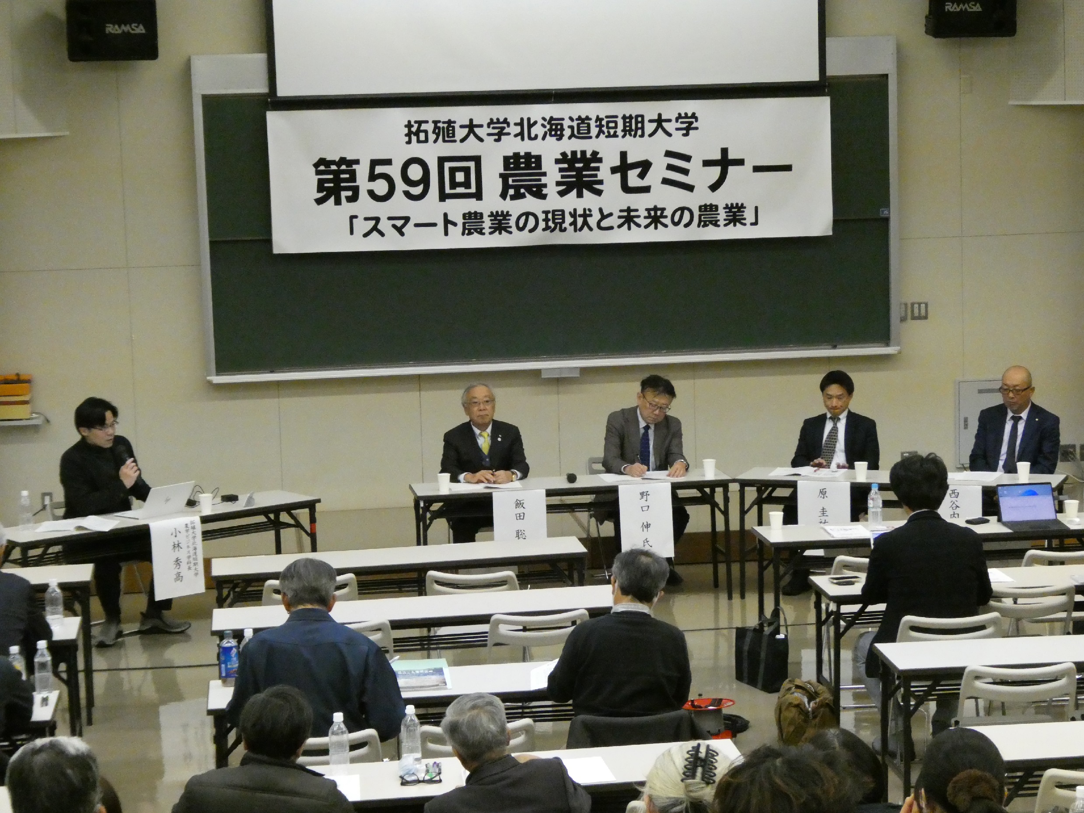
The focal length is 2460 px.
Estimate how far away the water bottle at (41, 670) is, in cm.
939.1
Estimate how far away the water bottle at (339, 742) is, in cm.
822.5
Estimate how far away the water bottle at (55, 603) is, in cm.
1059.1
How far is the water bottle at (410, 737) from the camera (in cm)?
824.4
